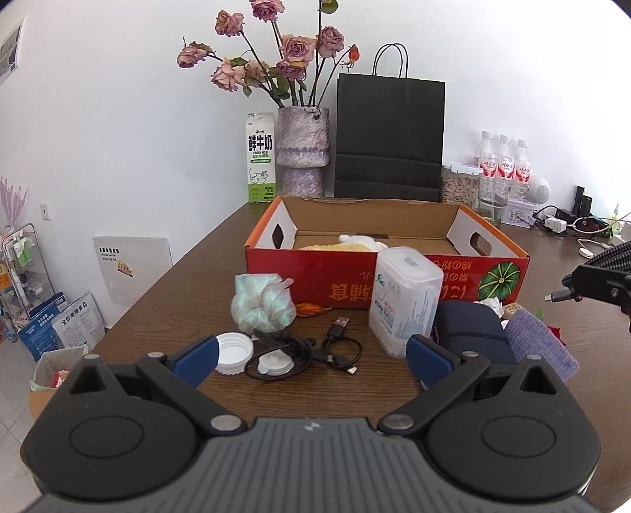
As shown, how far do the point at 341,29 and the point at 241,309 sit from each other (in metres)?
0.763

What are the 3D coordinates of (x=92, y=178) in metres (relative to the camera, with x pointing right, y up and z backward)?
(-0.869, 0.337, -0.881)

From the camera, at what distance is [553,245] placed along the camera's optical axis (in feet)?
1.706

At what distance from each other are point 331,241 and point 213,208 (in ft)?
1.734

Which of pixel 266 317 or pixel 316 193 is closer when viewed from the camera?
pixel 266 317

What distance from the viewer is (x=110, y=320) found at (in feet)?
3.948

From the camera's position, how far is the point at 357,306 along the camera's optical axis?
1.051 ft

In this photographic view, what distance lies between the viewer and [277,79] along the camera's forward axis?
23.57 inches

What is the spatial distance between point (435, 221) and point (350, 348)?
0.338 meters

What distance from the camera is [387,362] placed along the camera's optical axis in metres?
0.251

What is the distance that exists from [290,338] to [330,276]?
0.090 metres

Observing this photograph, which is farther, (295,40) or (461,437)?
(295,40)

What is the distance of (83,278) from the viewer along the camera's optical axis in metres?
1.117

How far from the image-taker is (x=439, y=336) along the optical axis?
25.4 cm

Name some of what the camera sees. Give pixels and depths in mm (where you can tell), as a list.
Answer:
- purple cloth [538, 339]: 202 mm
- thin black cable [303, 351]
- red cardboard box [351, 271]: 298 mm
- dark blue pouch [469, 329]: 235 mm
- white tissue canister [406, 302]: 228 mm
- white cap [234, 353]: 239 mm

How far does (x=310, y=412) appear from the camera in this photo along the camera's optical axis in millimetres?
203

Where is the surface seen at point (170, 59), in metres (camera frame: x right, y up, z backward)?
(-0.444, 0.636, -0.674)

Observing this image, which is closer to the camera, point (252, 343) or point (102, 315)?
point (252, 343)
